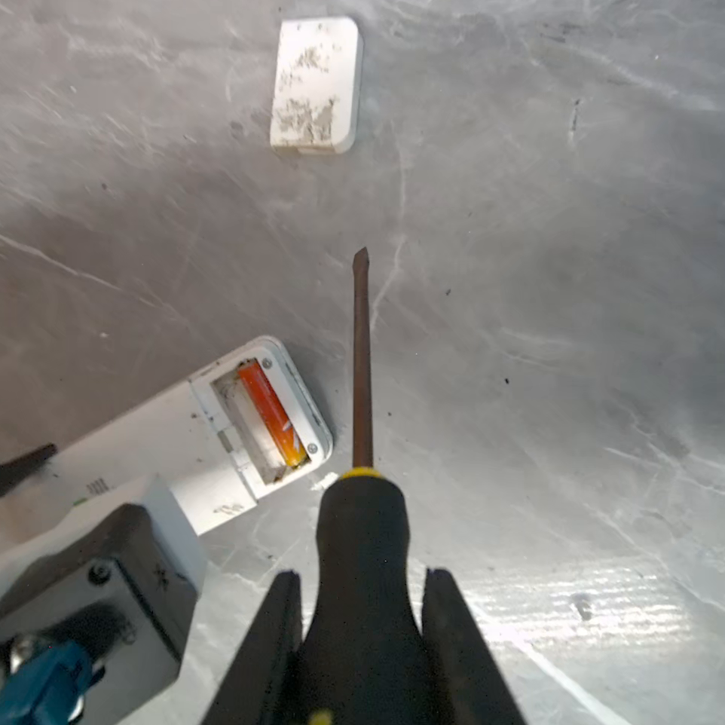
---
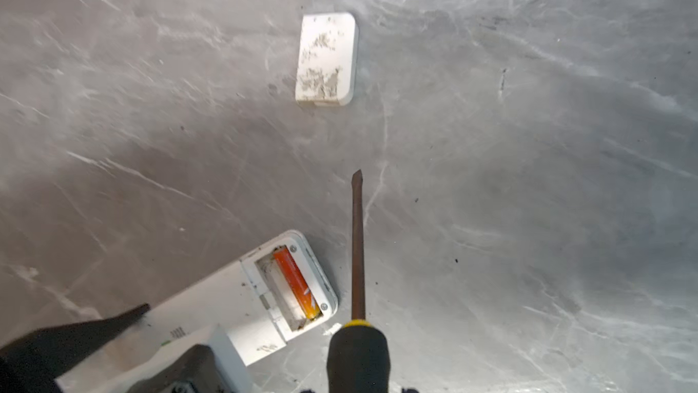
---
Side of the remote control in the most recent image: left.
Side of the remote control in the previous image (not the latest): left.
